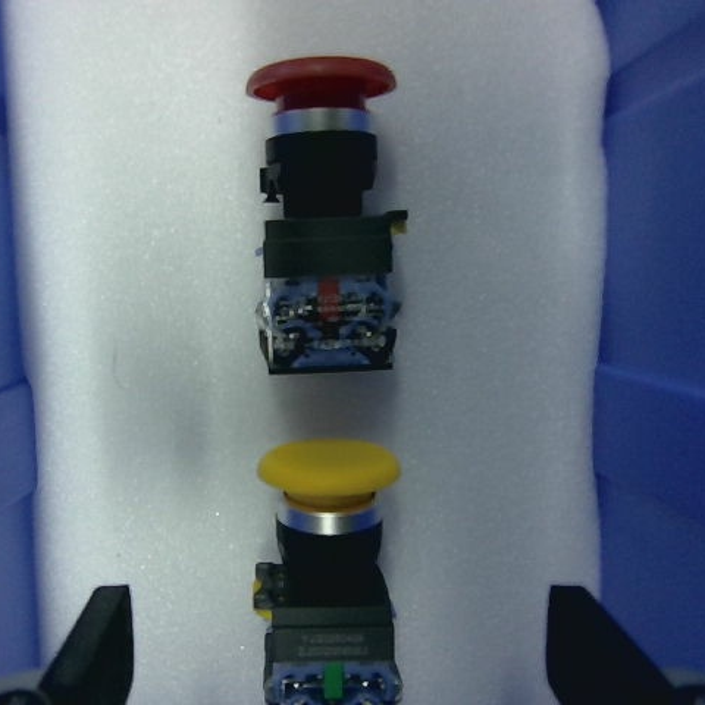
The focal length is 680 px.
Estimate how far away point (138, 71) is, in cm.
19.5
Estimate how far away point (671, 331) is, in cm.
16.6
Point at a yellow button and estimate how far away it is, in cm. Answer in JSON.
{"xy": [326, 466], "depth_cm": 18.4}
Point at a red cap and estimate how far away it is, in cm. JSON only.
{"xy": [313, 81], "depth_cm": 16.3}
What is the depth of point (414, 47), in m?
0.194
